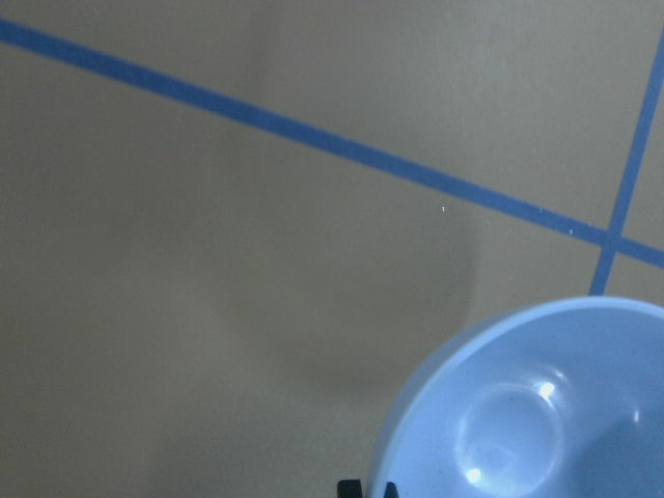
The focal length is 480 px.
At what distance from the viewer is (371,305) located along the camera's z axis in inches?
10.19

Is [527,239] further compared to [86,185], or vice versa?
[527,239]

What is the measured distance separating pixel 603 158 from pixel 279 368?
0.726 ft

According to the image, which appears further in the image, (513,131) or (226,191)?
(513,131)

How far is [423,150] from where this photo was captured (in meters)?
0.258

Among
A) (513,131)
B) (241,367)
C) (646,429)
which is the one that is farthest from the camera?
(513,131)

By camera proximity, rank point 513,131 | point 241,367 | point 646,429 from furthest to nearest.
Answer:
point 513,131 → point 241,367 → point 646,429

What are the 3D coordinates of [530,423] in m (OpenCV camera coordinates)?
(0.082, 0.072, 0.200)

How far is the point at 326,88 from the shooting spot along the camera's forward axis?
245 mm

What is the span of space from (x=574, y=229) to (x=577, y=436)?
0.127 m

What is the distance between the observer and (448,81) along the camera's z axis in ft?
0.845

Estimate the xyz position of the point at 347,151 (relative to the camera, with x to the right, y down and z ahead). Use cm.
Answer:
(0.8, -5.1, 25.0)

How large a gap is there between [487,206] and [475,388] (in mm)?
112

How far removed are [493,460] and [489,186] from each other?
5.59 inches

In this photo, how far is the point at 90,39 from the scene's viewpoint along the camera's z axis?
22.1 cm

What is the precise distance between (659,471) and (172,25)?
283 millimetres

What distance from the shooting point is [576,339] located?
18.6cm

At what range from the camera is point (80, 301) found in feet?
0.751

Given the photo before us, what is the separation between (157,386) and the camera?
23.9 cm

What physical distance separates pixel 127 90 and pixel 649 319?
0.239 metres

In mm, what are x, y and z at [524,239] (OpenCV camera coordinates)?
(110, -7, 274)

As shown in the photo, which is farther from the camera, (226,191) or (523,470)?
(226,191)

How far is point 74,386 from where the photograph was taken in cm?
23.1
